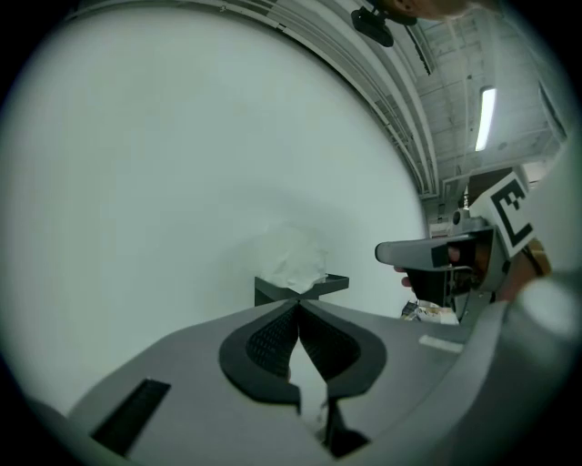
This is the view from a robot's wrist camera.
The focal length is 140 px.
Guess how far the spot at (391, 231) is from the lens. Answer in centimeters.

74.2

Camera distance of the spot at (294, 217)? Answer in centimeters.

31.9

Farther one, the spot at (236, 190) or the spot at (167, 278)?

spot at (236, 190)

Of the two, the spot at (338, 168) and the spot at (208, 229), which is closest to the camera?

spot at (208, 229)

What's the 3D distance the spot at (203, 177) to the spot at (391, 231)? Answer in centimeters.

94.1

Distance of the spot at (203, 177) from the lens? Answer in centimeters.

21.2

